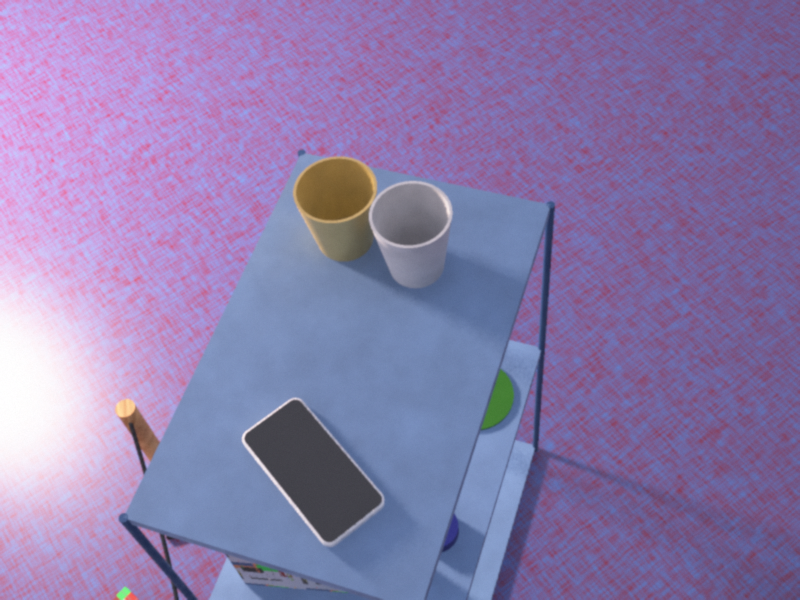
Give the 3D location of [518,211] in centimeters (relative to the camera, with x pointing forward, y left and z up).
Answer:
(114.0, -13.0, 9.7)

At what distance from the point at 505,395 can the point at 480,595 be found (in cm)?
36.3

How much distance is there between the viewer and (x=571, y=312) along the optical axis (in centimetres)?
181.6

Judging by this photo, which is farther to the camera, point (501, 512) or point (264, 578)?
point (501, 512)

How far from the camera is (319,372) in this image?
1.052m

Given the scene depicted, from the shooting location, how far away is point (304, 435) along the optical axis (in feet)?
3.303

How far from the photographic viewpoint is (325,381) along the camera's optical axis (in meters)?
1.046

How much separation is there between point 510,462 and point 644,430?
0.742 feet

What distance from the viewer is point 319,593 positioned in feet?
4.105

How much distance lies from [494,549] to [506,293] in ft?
2.079

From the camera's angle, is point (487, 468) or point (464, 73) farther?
point (464, 73)

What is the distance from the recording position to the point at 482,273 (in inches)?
43.31

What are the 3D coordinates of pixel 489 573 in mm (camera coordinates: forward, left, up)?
(1566, -134, -411)

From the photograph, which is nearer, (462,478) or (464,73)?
(462,478)

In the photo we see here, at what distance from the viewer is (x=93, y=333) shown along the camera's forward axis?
6.151ft

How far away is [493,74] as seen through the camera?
7.001 ft

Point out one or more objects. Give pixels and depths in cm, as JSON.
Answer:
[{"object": "cup", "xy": [337, 200], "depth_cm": 113.1}]

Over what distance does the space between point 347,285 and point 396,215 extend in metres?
0.092
